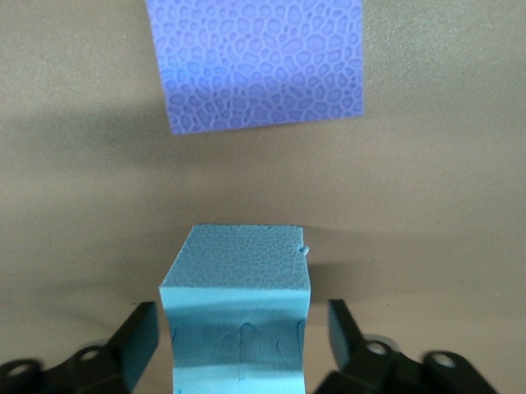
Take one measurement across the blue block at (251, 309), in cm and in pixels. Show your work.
True size ≈ 5.6 cm
Edge pixels: (164, 309), (307, 309)
Apparent size = 307 - 164 = 143 px
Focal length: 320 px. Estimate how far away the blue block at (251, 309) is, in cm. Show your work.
Depth = focal length × true size / apparent size = 320 × 5.6 / 143 = 12.5 cm
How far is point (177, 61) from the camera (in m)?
0.088
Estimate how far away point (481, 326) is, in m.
0.181
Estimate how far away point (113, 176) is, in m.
0.161
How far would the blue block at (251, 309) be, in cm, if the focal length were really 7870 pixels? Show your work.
Depth = focal length × true size / apparent size = 7870 × 5.6 / 143 = 308.2 cm
